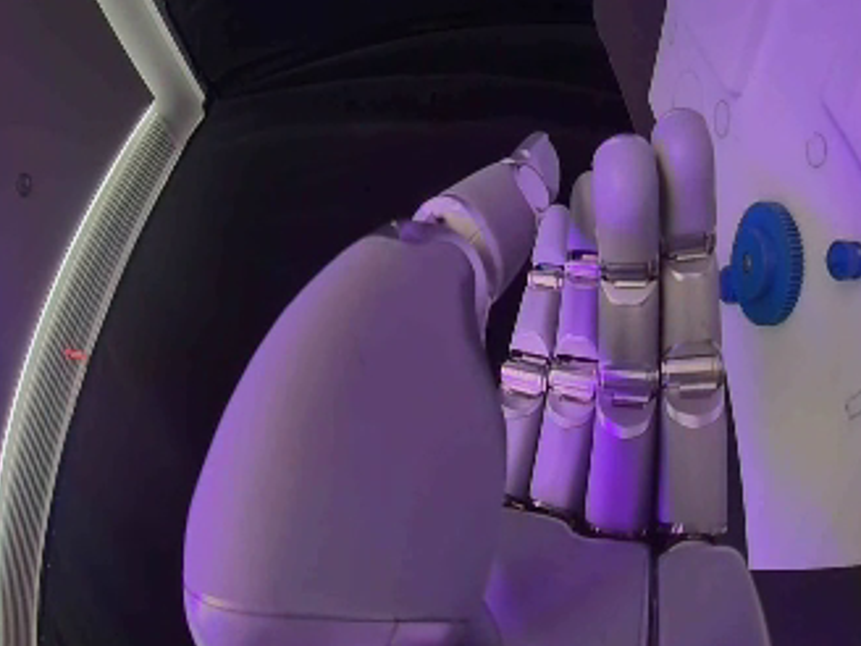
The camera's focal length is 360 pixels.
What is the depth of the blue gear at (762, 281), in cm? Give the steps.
True size ~ 5.8 cm
Edge pixels: (762, 203), (762, 324)
Size in pixels = 324 - 203 = 121 px
Distance from the camera = focal length * true size / size in pixels = 360 * 5.8 / 121 = 17.3 cm
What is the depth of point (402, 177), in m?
0.81
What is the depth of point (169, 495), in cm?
70.1
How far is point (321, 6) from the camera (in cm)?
95.8
